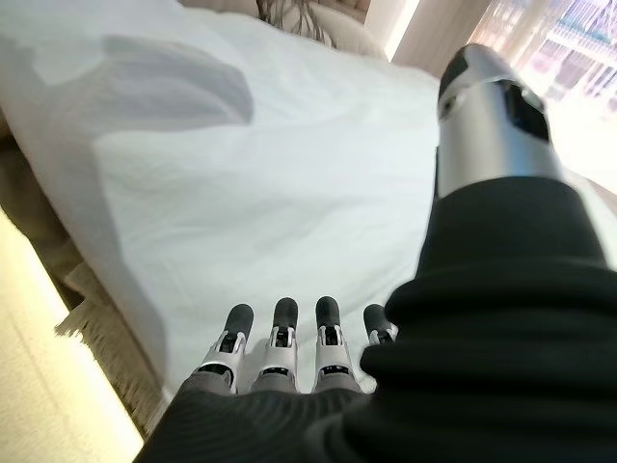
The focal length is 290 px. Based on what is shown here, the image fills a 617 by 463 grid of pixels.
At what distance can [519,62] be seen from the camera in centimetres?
222.7

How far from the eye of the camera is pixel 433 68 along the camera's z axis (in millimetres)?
2538

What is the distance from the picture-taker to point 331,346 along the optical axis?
9.9cm
